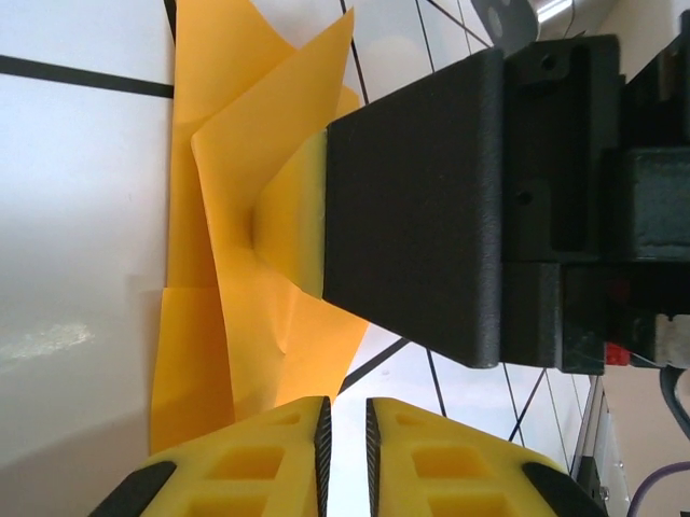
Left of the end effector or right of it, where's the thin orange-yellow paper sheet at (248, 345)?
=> left
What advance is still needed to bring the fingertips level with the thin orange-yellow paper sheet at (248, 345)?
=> 2.7cm
